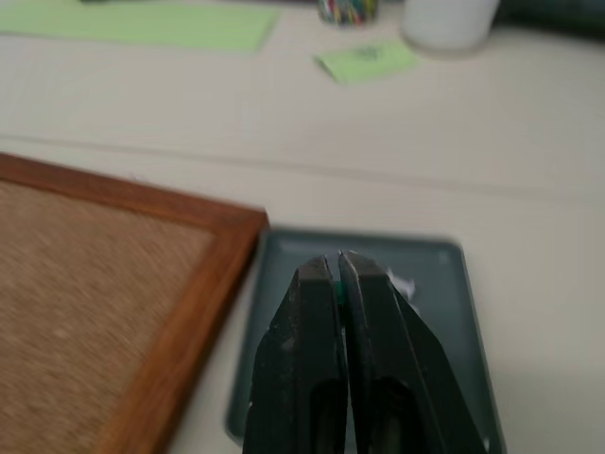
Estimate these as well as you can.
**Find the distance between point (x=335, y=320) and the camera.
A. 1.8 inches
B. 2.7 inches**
B

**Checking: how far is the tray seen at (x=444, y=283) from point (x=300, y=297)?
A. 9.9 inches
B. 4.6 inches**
B

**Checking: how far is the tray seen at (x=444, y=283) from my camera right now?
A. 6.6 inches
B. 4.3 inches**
A

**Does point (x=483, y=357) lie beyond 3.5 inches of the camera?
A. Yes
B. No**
A

